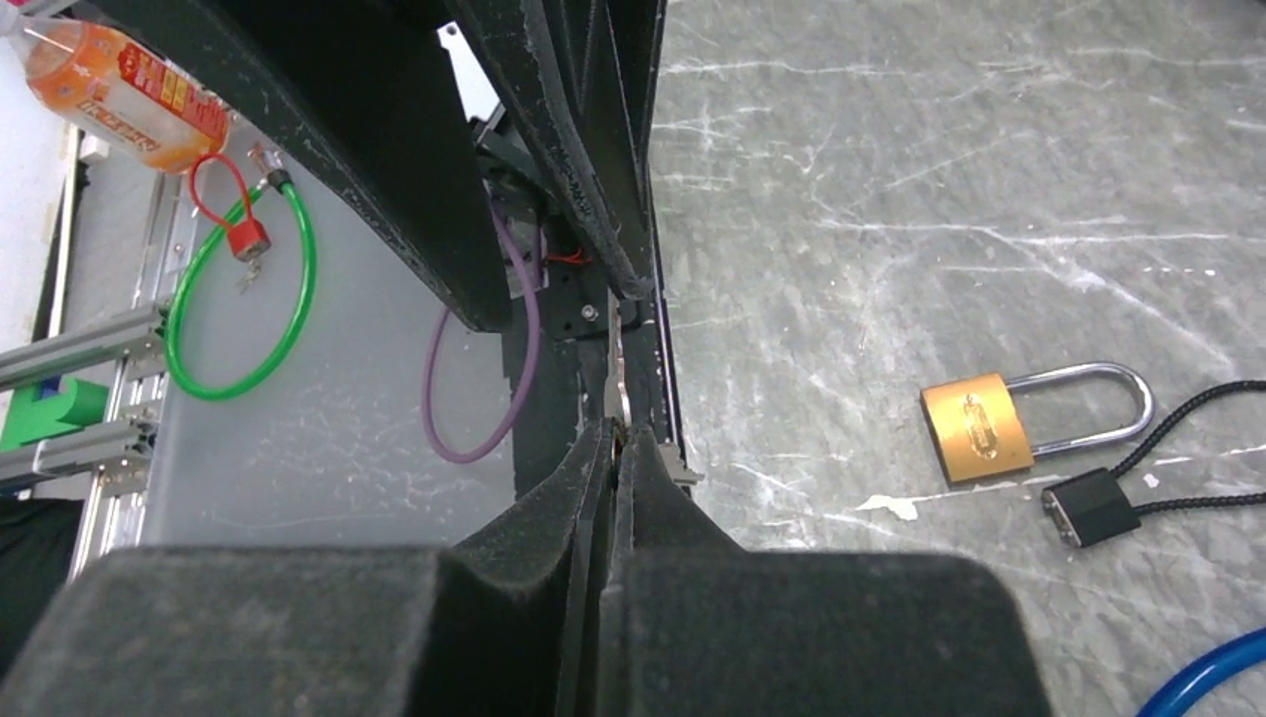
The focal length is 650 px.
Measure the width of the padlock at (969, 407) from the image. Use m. 0.046m.
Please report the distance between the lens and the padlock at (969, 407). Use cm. 37.4cm.
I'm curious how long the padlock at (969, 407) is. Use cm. 11.8cm.
